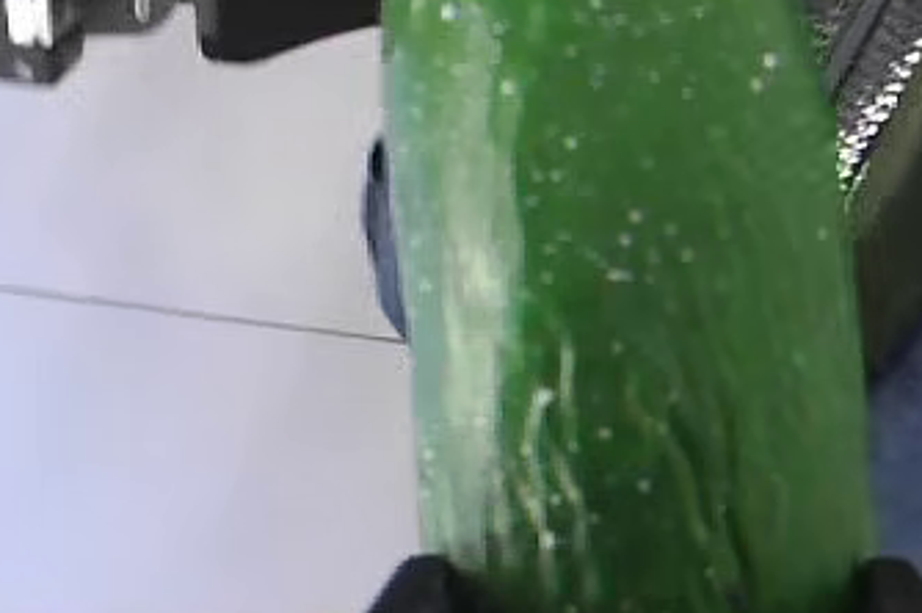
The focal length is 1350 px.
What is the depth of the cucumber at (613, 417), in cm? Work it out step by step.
Actual span: about 3.6 cm
Opposite edges: (421, 428), (862, 405)
Span in pixels = sqrt((862 - 421)^2 + (428 - 405)^2) = 442 px
Depth = focal length * actual span / span in pixels = 1350 * 3.6 / 442 = 11.0 cm
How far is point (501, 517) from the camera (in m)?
0.102
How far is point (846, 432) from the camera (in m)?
0.112
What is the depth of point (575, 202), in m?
0.102
